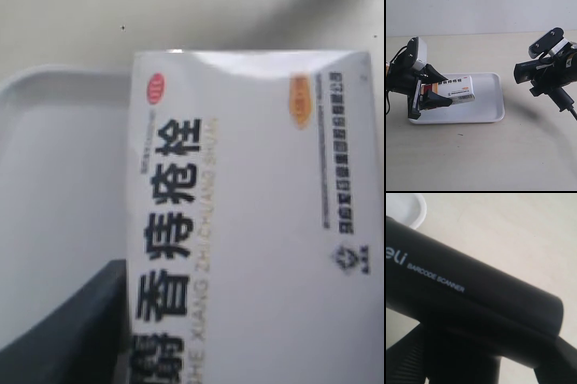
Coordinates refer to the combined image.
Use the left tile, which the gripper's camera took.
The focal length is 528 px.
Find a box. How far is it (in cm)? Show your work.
Location: (253, 237)
Endpoints: (127, 245), (383, 245)
Apparent size = 383 − 127 = 256 px
True size ≈ 4.9 cm
Distance from the camera = focal length × true size ÷ apparent size = 528 × 4.9 ÷ 256 = 10.1 cm
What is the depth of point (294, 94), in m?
0.112
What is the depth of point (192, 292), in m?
0.098
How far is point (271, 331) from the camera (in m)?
0.086
